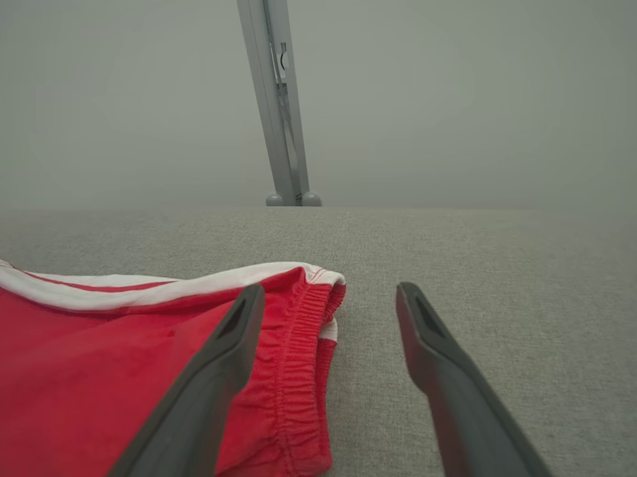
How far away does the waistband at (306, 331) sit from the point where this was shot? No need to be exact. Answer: 16 cm from the camera.
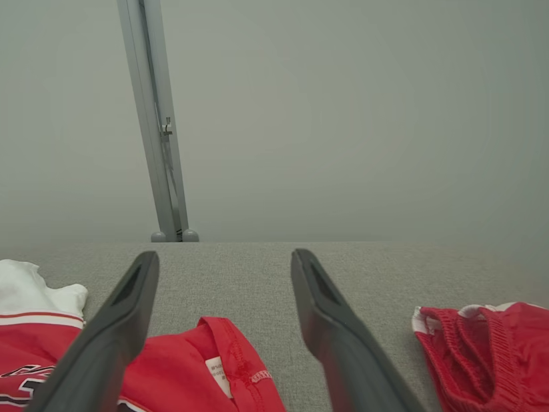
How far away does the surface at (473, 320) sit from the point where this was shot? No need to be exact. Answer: 27 cm from the camera.
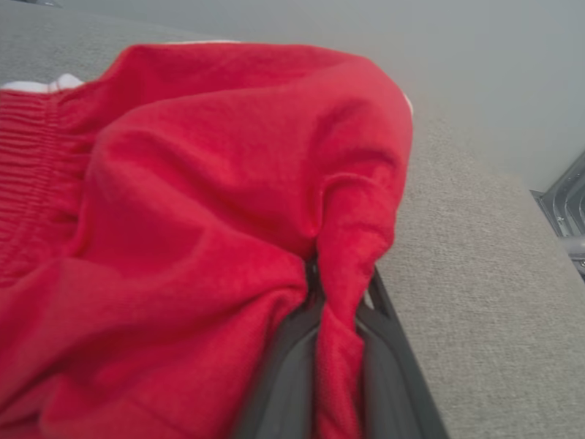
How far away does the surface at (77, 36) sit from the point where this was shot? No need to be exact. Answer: 27 cm from the camera.
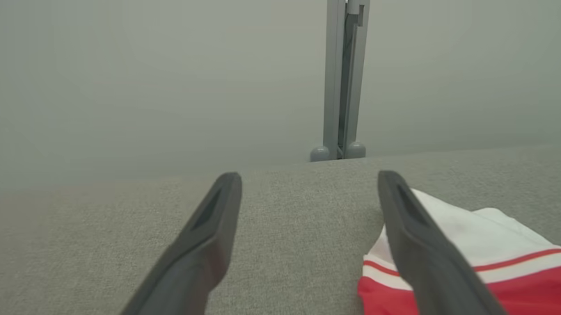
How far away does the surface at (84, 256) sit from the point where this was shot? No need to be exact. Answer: 27 cm from the camera.
